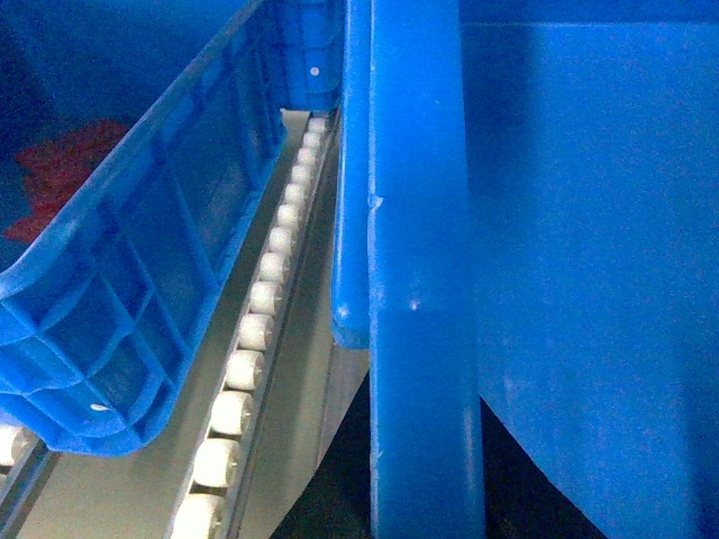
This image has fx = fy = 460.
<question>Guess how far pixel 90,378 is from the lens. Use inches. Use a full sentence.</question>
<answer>Pixel 90,378 lies at roughly 9.5 in from the camera.</answer>
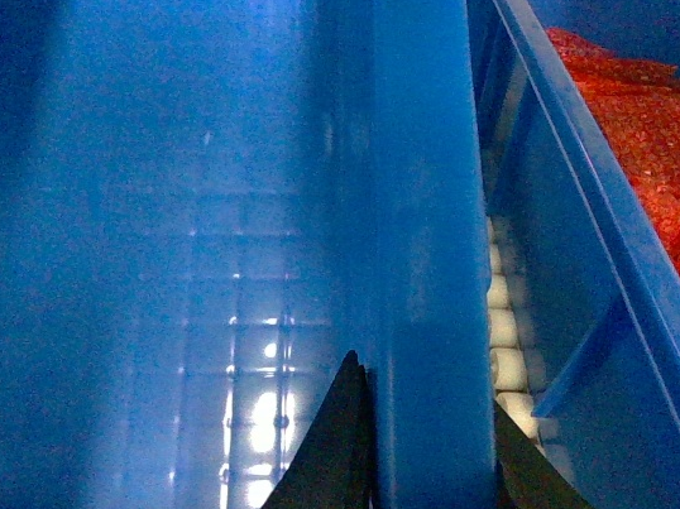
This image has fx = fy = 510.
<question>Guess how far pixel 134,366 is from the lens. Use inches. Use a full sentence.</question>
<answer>Pixel 134,366 lies at roughly 8.6 in from the camera.</answer>
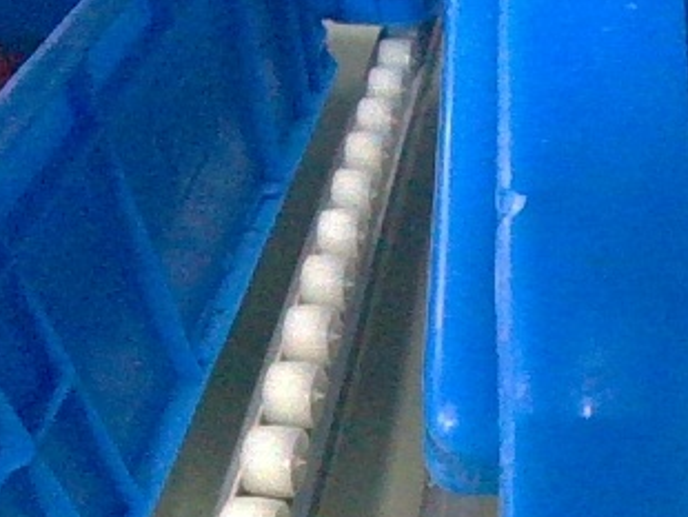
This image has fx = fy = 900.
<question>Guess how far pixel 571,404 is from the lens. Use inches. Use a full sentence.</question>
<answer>Pixel 571,404 lies at roughly 2.5 in from the camera.</answer>
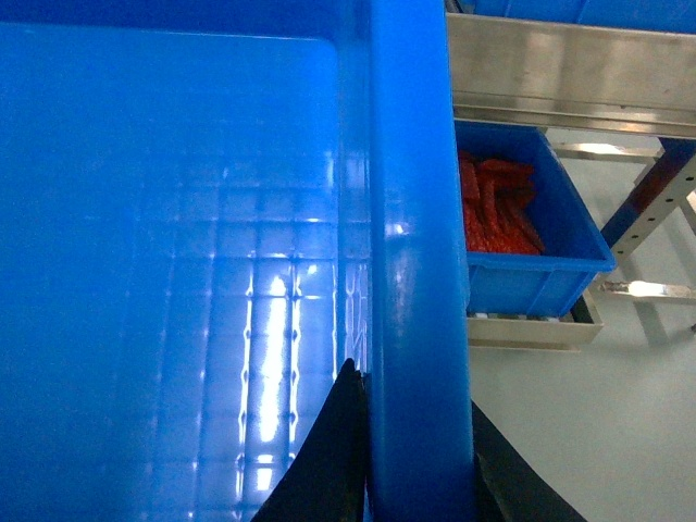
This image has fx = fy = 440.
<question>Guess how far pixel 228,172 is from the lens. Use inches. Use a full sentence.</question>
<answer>Pixel 228,172 lies at roughly 9.9 in from the camera.</answer>
